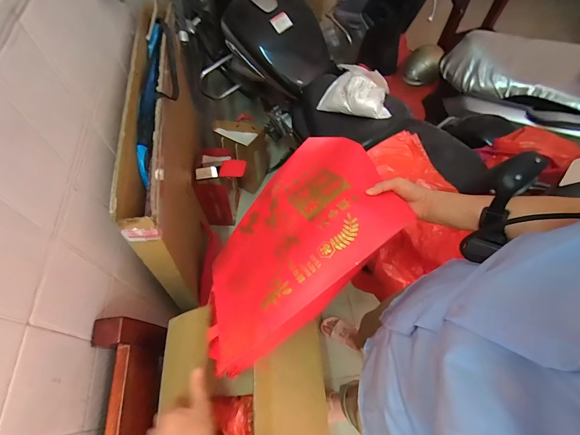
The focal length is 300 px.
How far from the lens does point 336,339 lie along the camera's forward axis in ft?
4.379

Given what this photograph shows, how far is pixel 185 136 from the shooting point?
4.501ft

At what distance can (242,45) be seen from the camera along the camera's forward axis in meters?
1.183

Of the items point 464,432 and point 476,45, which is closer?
point 464,432

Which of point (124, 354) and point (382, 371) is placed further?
point (124, 354)

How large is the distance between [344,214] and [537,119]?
3.649 ft

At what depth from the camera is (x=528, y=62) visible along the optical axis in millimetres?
1233

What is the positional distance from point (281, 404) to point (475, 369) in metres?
0.481

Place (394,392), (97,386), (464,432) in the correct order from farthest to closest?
(97,386)
(394,392)
(464,432)

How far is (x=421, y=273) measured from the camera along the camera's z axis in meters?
0.855

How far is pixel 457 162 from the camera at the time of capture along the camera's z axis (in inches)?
33.08

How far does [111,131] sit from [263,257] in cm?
54.6

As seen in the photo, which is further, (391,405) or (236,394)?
(236,394)

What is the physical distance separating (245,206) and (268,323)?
4.446 ft

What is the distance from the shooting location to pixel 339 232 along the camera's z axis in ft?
1.732

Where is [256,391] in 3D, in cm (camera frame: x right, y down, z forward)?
(-6.5, 33.2, 57.4)

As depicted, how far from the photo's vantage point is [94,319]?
62.1 centimetres

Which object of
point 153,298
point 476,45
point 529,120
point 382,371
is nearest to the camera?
point 382,371

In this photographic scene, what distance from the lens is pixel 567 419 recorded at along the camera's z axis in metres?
0.170

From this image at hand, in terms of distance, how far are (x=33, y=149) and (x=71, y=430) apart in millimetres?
486

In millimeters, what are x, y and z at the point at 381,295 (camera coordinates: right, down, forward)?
(280, 239, 924)

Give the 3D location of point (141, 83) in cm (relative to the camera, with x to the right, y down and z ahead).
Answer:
(-41.7, -37.6, 84.5)

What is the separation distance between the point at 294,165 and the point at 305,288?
0.303 m
